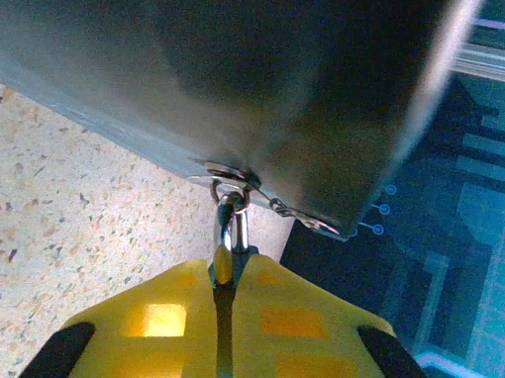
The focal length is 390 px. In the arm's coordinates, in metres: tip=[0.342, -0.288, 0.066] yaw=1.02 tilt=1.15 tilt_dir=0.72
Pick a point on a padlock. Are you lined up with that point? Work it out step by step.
Padlock: at (233, 230)
Going straight down, the gripper lands at: (55, 205)
Gap right in the picture ~ 0.012 m
Gap up in the picture ~ 0.006 m (measured in the arm's xy plane; from this camera angle, the point appears below the landing spot)
Picture right, in the arm's axes = (cos(yaw), sin(yaw)) = (cos(1.02), sin(1.02)) = (0.523, 0.852)
Picture up, in the arm's axes = (-sin(yaw), cos(yaw)) = (-0.852, 0.523)
Move = gap right * picture right + gap up * picture up = 0.012 * (0.523, 0.852) + 0.006 * (-0.852, 0.523) = (0.001, 0.013) m
Goal = tip + move = (0.342, -0.288) + (0.001, 0.013) = (0.343, -0.275) m
Length of the move = sqrt(0.001**2 + 0.013**2) = 0.013 m
Lined up (within 0.02 m)? 0.013 < 0.02, so yes
